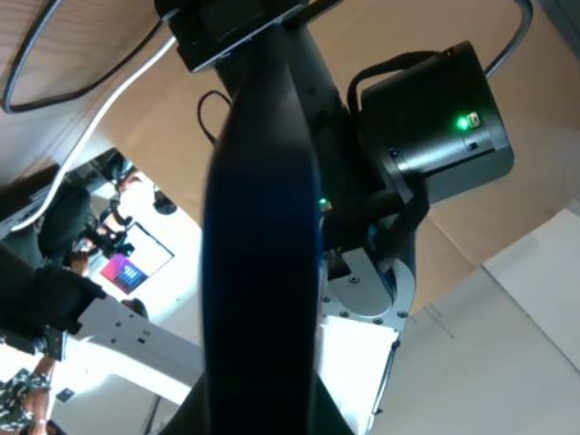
**Question:** Estimate the distance from the camera to the phone at (261, 243).
A. 9.1 centimetres
B. 16.8 centimetres
C. 2.6 centimetres
D. 4.9 centimetres
**Answer:** D.

**Question:** Report the depth difference of the point at (444, 310) with respect to the point at (393, 110).
A. 850.4 centimetres
B. 543.4 centimetres
C. 347.2 centimetres
D. 1330.9 centimetres
**Answer:** C.

**Question:** Guess how far the point at (462, 202) is from the lens.
A. 50.2 centimetres
B. 97.2 centimetres
C. 26.0 centimetres
**Answer:** B.

**Question:** For the point at (544, 367) and the point at (160, 375), how much farther from the camera is the first?
A. 111.7 centimetres
B. 437.2 centimetres
C. 56.5 centimetres
D. 221.0 centimetres
**Answer:** D.

**Question:** Depth check: is the point at (514, 179) in front of the point at (113, 201) from the camera's point of view?
A. No
B. Yes
**Answer:** B.

